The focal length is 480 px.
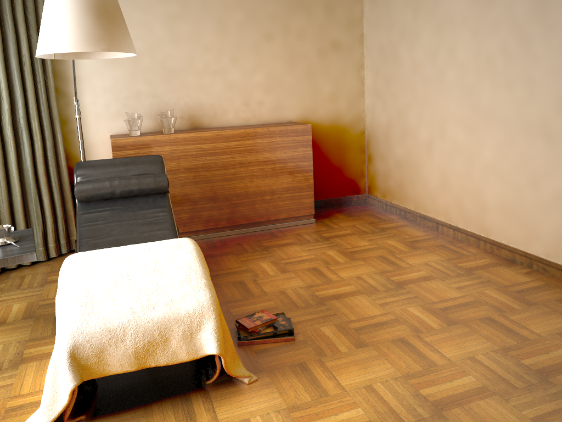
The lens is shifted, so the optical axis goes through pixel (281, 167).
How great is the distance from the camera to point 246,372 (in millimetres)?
2049

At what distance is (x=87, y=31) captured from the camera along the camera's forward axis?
6.91ft

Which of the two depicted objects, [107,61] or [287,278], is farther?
[107,61]

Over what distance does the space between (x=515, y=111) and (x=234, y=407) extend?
8.07 ft

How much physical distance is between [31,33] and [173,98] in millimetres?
1187

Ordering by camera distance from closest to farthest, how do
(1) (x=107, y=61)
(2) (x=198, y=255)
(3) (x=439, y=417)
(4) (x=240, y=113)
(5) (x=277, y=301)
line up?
(3) (x=439, y=417), (2) (x=198, y=255), (5) (x=277, y=301), (1) (x=107, y=61), (4) (x=240, y=113)

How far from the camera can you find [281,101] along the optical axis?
460cm

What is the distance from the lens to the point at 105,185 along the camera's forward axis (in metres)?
3.02

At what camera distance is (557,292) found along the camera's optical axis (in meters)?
2.76

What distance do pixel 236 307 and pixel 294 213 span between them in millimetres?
1647

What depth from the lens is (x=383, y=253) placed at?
11.6ft

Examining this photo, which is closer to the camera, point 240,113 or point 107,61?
point 107,61

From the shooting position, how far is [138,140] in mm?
3782

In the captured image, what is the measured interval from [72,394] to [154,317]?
1.23 feet

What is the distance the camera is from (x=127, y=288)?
2.00 meters

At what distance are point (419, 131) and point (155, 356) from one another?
117 inches

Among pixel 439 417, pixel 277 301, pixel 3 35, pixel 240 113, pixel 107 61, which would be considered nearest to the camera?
pixel 439 417

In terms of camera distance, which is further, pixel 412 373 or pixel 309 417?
pixel 412 373

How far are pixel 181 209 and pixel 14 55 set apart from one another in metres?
1.66

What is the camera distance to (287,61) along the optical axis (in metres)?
4.56

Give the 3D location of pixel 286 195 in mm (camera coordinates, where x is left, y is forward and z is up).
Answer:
(-51, 4270, -246)

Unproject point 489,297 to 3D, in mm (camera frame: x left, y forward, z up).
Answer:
(-1179, 2736, -734)

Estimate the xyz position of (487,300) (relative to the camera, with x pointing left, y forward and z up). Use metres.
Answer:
(-1.15, 2.70, -0.74)
